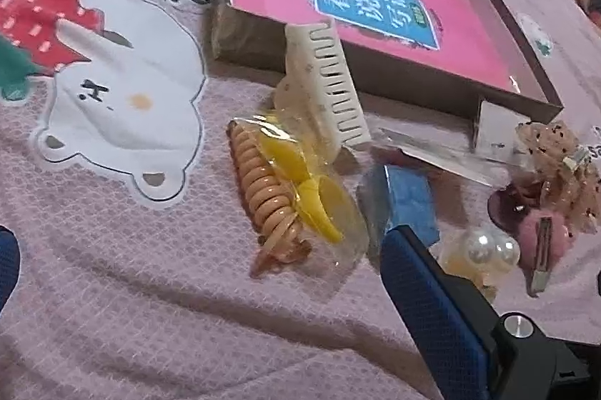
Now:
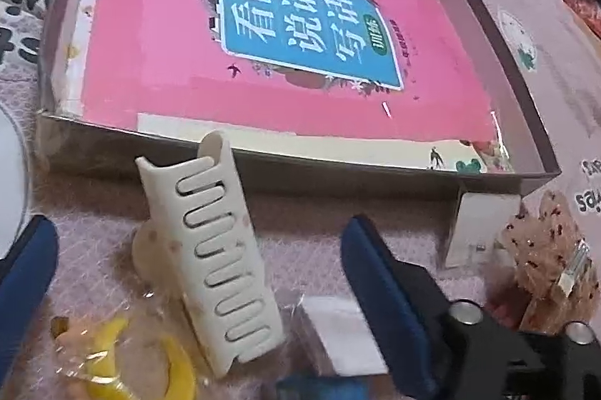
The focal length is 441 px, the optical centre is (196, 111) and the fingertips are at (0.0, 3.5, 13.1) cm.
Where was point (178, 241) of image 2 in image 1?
[310, 65]
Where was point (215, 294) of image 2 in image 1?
[331, 98]
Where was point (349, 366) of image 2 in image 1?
[412, 154]
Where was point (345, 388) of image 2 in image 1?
[413, 173]
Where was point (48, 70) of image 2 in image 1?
[216, 4]
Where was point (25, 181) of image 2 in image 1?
[201, 63]
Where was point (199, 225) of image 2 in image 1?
[322, 57]
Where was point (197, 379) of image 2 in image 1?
[319, 159]
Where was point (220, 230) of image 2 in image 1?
[335, 62]
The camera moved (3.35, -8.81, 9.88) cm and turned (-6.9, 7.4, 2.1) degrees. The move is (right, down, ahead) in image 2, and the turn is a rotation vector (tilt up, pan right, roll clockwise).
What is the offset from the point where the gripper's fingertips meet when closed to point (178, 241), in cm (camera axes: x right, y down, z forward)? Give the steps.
In image 1: (310, 65)
Lens distortion: small
With the camera's turn undone = (310, 65) rotated by (6.9, -7.4, -2.1) degrees = (250, 9)
Disparity in y = 9 - 241 = -232 px
Pixels from centre = 9 - 111 = -102 px
Depth = (focal length × move down - pixels from centre × move ahead) / disparity = (441 × (-8.81) - (-102) × 9.88) / (-232) = (-3885.21 - (-1007.76)) / (-232) = -2877.45 / (-232) = 12.4 cm
Right of the camera = (x - centre x) × depth / focal length = (178 - 196) × 12.4 / 441 = -0.5 cm
Down from the camera = (y - centre y) × depth / focal length = (241 - 111) × 12.4 / 441 = 3.7 cm
From the fingertips = (right, down, depth) - fingertips = (-0.5, 3.7, 12.4) - (0.0, 3.5, 13.1) = (-0.5, 0.2, -0.7) cm
Between the fingers? yes
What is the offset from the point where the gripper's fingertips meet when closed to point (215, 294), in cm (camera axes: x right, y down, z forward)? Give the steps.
In image 1: (331, 98)
Lens distortion: small
With the camera's turn undone = (331, 98) rotated by (6.9, -7.4, -2.1) degrees = (270, 42)
Disparity in y = 42 - 294 = -252 px
Pixels from centre = 42 - 111 = -69 px
Depth = (focal length × move down - pixels from centre × move ahead) / disparity = (441 × (-8.81) - (-69) × 9.88) / (-252) = (-3885.21 - (-681.72)) / (-252) = -3203.49 / (-252) = 12.7 cm
Right of the camera ≈ 0.6 cm
Down from the camera ≈ 5.6 cm
From the fingertips = (right, down, depth) - fingertips = (0.6, 5.6, 12.7) - (0.0, 3.5, 13.1) = (0.6, 2.1, -0.4) cm
Between the fingers? no
